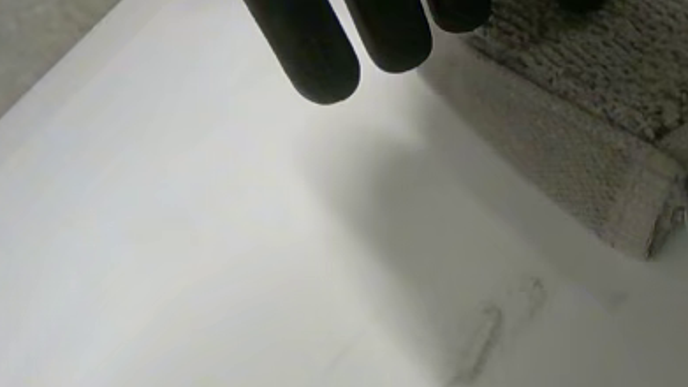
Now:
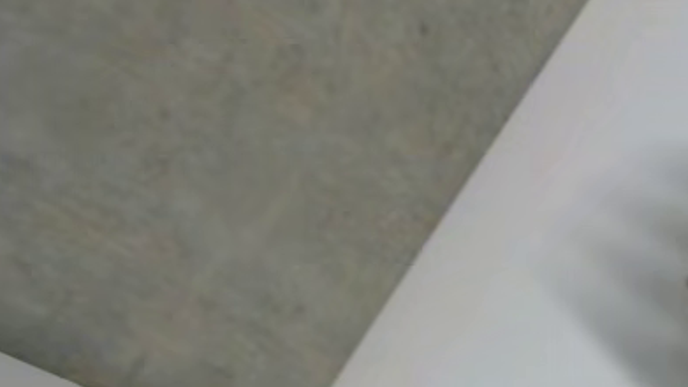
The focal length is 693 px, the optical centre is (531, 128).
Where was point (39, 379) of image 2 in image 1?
out of view
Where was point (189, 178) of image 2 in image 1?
out of view
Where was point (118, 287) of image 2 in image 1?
out of view
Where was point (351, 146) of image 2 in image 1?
out of view
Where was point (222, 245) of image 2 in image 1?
out of view
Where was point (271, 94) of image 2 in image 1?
out of view
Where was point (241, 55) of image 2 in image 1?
out of view
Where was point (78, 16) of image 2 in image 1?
out of view
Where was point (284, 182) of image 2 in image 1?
out of view
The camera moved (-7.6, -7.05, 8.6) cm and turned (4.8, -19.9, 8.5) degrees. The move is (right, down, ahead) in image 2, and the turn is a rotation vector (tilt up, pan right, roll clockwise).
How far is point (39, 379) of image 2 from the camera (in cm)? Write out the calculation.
Match in image 1: out of view, so can't triangulate
Depth: about 47.3 cm
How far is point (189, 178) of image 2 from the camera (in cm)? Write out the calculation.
Match in image 1: out of view, so can't triangulate
Depth: about 50.9 cm
